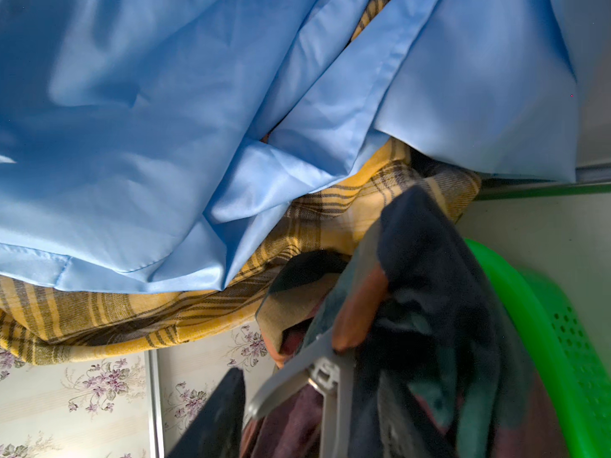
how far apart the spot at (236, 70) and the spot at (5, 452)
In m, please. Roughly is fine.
0.95 m
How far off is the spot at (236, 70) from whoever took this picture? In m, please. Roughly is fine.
0.19 m
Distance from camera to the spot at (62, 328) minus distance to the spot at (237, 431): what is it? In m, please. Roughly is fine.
0.16 m
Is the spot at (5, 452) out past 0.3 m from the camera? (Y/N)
Y
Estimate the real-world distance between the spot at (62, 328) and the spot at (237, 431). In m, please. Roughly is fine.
0.25 m
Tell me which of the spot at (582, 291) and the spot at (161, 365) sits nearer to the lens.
the spot at (582, 291)
